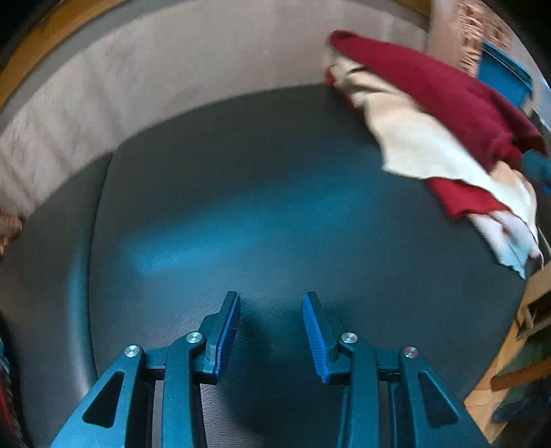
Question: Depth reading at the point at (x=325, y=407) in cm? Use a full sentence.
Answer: The estimated depth of the point at (x=325, y=407) from the camera is 10.5 cm.

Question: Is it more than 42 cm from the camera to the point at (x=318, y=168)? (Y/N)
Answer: N.

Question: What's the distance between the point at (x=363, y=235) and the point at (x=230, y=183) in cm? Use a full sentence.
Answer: The real-world distance between the point at (x=363, y=235) and the point at (x=230, y=183) is approximately 14.7 cm.

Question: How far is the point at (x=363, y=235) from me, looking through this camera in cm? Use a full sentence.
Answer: The point at (x=363, y=235) lies at roughly 17.3 cm from the camera.

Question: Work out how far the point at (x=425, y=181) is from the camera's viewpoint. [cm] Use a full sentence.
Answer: The camera's distance to the point at (x=425, y=181) comes out to 20.3 cm.

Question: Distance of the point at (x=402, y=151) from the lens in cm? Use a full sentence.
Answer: The camera sees the point at (x=402, y=151) at a depth of 21.5 cm.

